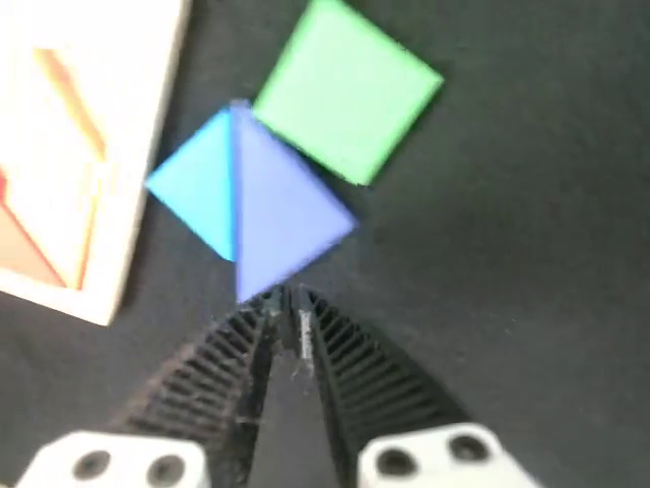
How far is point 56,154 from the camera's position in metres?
0.14

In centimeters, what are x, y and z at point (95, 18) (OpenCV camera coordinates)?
(-5.8, -5.7, 12.1)

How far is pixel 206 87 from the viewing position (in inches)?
5.10

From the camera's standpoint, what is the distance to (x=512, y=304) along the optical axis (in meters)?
0.16

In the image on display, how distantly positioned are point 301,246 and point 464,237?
5.3 cm

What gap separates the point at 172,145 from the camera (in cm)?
13.7

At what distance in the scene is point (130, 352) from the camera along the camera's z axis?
169 mm

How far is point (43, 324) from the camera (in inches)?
6.50

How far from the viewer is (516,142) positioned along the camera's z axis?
134 mm

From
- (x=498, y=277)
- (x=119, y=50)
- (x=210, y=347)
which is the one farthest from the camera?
(x=498, y=277)

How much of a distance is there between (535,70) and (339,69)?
5.4 cm

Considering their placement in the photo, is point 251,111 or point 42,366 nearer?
point 251,111

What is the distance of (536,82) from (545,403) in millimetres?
118

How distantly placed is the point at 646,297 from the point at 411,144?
9.7 centimetres

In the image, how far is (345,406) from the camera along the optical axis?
0.09 meters

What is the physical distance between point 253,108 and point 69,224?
6.9 cm

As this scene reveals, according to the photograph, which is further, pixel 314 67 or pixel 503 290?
pixel 503 290

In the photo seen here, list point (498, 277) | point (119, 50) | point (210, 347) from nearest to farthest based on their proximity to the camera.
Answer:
point (210, 347) < point (119, 50) < point (498, 277)

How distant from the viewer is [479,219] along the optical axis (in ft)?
0.47

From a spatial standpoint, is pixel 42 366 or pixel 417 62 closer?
pixel 417 62

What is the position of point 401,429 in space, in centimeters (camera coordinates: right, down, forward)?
(1.5, 3.4, 8.2)

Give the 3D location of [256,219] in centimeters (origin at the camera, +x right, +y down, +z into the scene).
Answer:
(-1.8, -0.5, 13.6)
